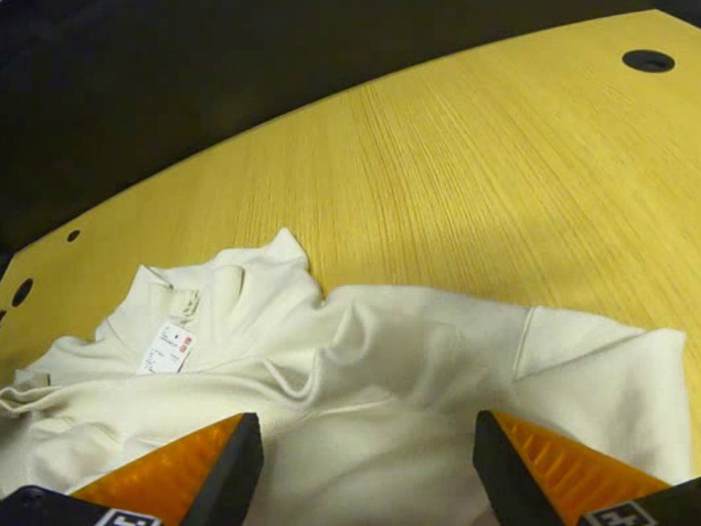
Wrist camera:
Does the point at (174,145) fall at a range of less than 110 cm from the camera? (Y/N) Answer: Y
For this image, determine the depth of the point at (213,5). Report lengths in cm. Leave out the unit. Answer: 31
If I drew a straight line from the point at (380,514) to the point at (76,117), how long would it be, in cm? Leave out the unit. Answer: 50
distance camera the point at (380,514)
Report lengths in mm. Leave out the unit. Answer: 161
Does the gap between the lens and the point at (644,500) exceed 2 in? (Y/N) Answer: Y
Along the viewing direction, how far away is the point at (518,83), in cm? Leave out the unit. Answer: 36
